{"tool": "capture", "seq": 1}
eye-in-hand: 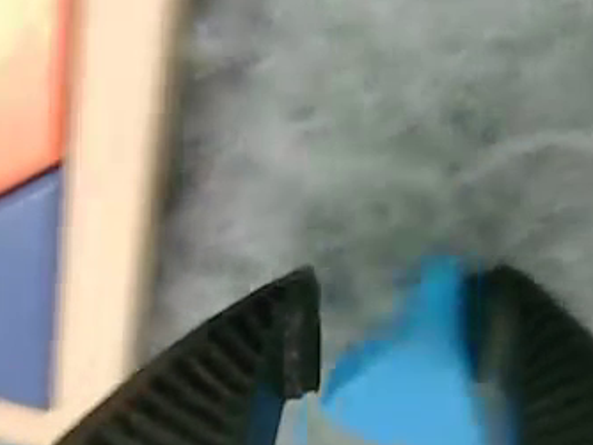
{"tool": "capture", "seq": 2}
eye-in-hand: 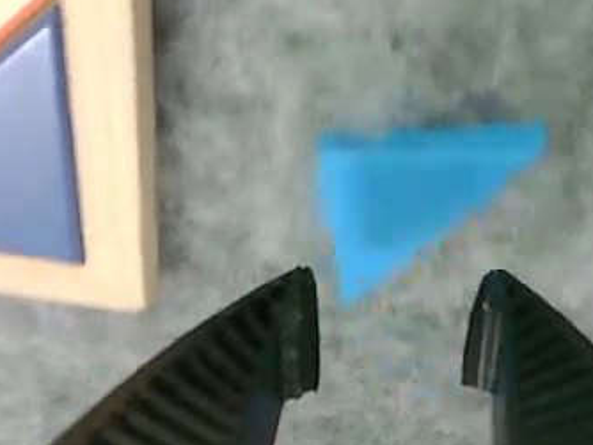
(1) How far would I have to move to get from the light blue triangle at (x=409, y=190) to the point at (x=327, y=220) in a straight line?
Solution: 0.021m
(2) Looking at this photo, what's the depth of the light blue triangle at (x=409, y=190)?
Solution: 0.127m
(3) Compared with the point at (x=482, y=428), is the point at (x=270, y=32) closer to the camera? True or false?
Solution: true
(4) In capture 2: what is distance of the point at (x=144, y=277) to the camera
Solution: 0.147m
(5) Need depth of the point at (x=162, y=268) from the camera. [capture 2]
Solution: 0.156m
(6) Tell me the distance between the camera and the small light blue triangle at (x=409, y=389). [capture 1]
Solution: 0.120m
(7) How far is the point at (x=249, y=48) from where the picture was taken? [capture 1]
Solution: 0.103m
